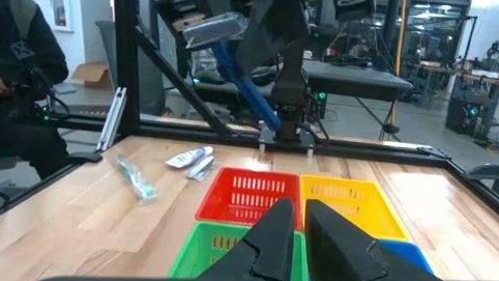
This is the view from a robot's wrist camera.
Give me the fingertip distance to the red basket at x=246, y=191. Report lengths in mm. 386 mm.
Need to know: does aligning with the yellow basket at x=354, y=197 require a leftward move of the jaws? No.
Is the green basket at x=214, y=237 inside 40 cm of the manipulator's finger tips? Yes.
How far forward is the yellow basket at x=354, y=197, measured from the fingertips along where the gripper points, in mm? 341 mm.
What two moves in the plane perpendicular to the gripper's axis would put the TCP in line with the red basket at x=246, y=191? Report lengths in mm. 51 mm left, 168 mm down.
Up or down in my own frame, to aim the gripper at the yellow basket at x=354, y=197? Down.
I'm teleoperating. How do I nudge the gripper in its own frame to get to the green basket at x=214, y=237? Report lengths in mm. 72 mm left, 146 mm down, 195 mm forward.
